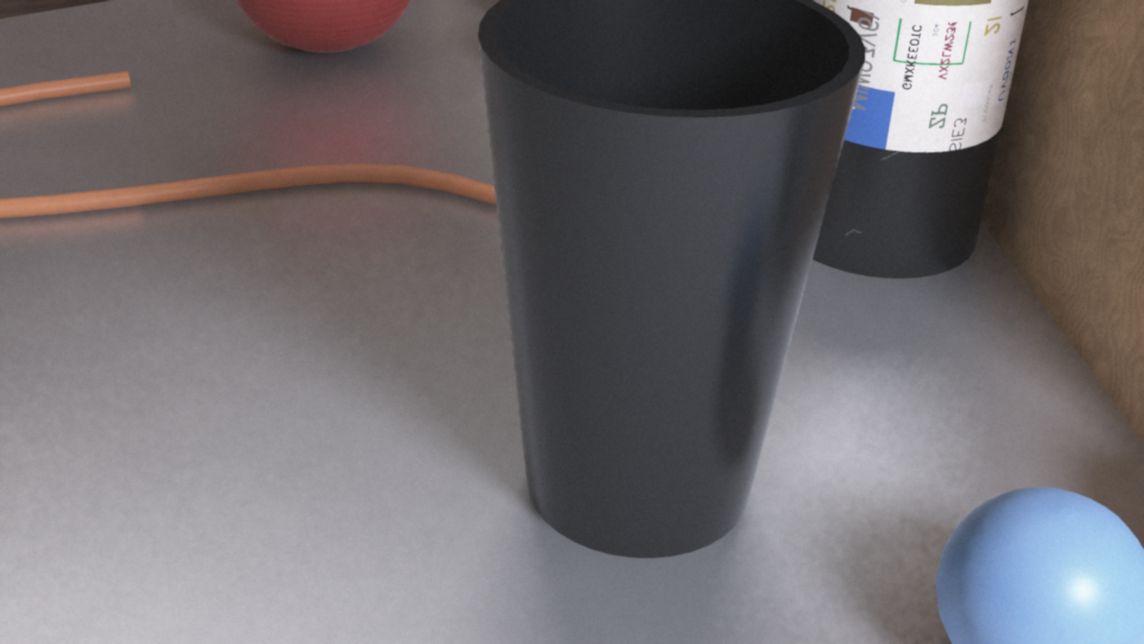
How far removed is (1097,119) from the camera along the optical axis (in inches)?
14.42

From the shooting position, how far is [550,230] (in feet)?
0.870

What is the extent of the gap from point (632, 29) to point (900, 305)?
0.135m

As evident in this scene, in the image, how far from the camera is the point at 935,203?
0.398 meters

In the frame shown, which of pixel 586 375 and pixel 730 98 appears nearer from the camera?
pixel 586 375

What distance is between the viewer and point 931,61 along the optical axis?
37.4cm

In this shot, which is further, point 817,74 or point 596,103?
point 817,74

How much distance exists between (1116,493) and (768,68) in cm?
13.0

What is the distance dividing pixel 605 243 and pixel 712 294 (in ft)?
0.074

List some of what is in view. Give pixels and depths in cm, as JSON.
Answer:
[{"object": "cup", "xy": [657, 244], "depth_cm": 25.7}]

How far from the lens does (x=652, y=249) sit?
0.847 ft

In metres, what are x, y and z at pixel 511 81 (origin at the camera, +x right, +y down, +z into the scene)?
(-0.011, -0.042, 0.253)

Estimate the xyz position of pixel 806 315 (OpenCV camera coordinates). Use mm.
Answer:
(64, -2, 392)

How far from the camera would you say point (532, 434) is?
306 millimetres

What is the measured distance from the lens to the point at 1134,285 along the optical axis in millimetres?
351

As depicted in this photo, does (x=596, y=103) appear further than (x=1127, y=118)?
No

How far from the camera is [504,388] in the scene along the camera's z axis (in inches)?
14.15

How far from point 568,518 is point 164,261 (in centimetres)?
16.0
